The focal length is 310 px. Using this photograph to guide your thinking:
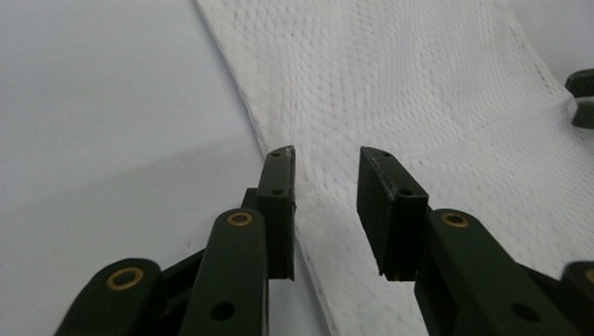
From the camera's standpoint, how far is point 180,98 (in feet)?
0.439

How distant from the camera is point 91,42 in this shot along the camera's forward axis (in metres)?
0.128

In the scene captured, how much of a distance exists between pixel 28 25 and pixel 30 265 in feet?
0.314

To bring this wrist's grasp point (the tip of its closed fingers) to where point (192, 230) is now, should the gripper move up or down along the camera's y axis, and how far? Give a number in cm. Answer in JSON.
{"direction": "down", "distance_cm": 2.2}

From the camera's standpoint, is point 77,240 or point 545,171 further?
point 545,171

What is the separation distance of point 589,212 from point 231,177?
0.834 ft

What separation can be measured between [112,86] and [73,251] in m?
0.066

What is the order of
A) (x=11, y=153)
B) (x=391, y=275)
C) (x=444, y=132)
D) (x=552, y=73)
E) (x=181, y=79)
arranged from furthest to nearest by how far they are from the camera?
(x=552, y=73) > (x=444, y=132) > (x=181, y=79) > (x=11, y=153) > (x=391, y=275)

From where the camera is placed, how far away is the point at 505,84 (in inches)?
9.59

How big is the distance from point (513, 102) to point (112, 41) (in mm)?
272

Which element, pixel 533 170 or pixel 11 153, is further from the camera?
pixel 533 170

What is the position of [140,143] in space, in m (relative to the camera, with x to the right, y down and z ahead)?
(-0.063, -0.010, 0.121)

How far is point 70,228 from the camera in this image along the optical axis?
0.105m

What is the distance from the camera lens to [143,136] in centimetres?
12.2

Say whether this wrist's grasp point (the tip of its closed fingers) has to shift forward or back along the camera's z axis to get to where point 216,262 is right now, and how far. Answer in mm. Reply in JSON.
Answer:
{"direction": "back", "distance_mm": 51}

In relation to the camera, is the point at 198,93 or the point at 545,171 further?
the point at 545,171

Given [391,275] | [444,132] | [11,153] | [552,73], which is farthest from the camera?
[552,73]

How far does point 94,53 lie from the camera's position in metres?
0.127

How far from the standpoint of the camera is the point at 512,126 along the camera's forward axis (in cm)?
22.6

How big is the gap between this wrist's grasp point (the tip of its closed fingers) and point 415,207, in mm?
39

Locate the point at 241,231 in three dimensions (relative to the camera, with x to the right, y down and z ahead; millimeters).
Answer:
(-13, 15, 70)

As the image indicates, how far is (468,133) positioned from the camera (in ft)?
0.680

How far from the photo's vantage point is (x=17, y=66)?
117mm

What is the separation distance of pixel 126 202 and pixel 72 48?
71mm

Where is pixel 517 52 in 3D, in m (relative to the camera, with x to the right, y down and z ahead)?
(0.196, -0.103, 0.268)

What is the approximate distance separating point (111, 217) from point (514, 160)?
24.6cm

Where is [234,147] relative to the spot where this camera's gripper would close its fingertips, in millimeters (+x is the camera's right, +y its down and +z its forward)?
(-38, -11, 24)
